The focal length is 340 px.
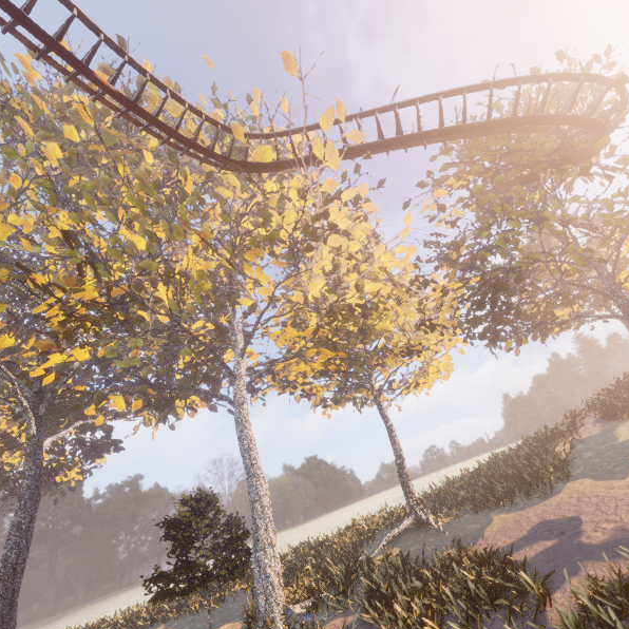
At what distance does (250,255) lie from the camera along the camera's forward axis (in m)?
17.7

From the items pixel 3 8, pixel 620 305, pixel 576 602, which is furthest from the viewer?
pixel 620 305

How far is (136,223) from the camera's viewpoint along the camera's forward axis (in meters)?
20.3

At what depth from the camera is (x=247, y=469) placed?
1796cm

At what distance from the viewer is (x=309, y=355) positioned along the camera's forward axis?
64.0 ft

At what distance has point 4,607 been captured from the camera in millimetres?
16044

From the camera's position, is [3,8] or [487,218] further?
[487,218]

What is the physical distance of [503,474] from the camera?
21237 millimetres

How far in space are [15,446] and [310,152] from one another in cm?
3261

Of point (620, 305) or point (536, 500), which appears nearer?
point (620, 305)

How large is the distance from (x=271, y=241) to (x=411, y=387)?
1653cm

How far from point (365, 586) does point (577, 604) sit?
8.36m

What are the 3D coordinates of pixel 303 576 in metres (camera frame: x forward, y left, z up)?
(17.85, 0.60, -14.06)

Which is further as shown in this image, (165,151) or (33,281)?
(165,151)

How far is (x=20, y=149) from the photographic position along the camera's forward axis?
22504mm

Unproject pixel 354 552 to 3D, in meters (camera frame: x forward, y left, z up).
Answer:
(19.26, -2.28, -13.76)

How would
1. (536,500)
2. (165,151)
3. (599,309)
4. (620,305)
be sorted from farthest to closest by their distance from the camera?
(599,309) → (165,151) → (536,500) → (620,305)

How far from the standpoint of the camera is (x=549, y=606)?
359 inches

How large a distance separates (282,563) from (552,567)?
16784 millimetres

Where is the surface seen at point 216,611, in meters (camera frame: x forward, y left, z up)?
(19.17, 5.63, -17.10)

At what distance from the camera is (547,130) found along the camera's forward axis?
46.7 ft

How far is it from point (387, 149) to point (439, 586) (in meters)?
18.6

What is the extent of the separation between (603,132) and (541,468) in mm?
17537
